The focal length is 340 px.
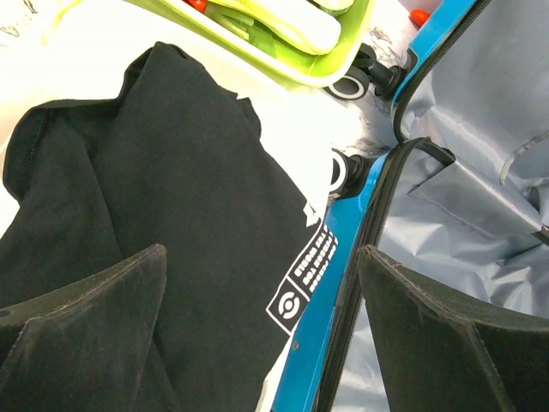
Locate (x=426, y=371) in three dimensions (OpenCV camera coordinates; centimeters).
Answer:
(3.7, 4.0, 8.3)

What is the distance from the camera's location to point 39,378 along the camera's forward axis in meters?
0.070

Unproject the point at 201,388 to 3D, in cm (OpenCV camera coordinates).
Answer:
(-4.9, 11.5, 21.6)

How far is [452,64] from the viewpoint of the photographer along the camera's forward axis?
0.394 metres

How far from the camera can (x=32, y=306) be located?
81mm

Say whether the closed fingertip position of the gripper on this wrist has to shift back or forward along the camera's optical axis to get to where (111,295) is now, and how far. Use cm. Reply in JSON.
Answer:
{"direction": "back", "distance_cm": 5.1}

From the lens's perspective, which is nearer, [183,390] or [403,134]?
[183,390]

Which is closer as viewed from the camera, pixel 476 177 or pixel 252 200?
pixel 252 200

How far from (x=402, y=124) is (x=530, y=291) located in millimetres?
368

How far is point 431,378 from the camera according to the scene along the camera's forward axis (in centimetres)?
8.0

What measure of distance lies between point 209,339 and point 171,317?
0.103 ft

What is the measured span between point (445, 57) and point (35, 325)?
450mm

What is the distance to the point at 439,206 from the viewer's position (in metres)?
0.457

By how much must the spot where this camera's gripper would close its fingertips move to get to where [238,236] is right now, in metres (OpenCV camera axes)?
(-0.019, -0.001, 0.078)

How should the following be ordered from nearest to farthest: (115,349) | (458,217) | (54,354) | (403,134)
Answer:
(54,354), (115,349), (403,134), (458,217)

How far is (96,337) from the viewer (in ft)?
0.298

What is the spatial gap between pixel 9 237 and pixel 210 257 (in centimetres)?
11.0

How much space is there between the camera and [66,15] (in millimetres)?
243

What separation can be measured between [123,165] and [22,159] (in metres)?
0.057

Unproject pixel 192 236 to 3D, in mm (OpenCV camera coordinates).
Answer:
(-52, 16, 208)

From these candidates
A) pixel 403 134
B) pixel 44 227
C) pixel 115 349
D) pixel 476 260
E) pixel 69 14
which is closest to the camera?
pixel 115 349

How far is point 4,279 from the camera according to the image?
0.180 m

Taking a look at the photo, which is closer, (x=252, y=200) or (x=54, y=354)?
(x=54, y=354)

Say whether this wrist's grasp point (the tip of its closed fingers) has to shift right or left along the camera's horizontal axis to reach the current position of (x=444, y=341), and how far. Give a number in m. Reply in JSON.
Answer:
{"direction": "right", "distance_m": 0.044}

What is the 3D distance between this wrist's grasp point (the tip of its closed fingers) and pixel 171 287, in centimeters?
8.2

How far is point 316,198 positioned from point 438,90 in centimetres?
22.9

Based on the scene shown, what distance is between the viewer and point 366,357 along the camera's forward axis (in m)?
0.415
